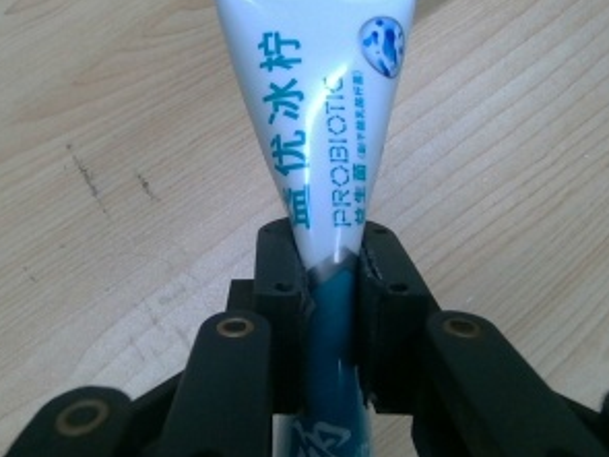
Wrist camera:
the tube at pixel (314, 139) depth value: 3.3 in
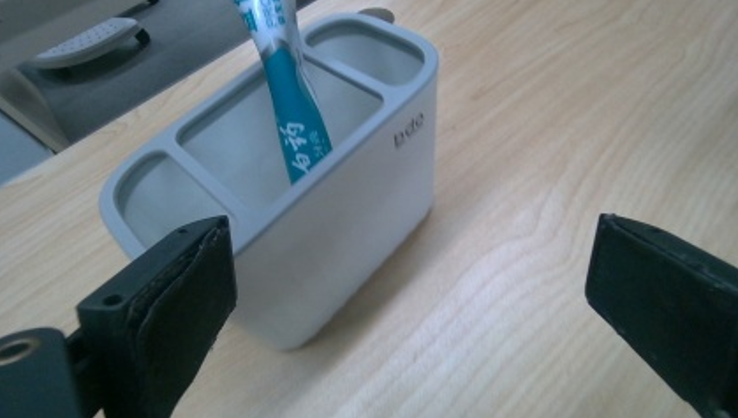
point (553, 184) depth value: 10.1 in
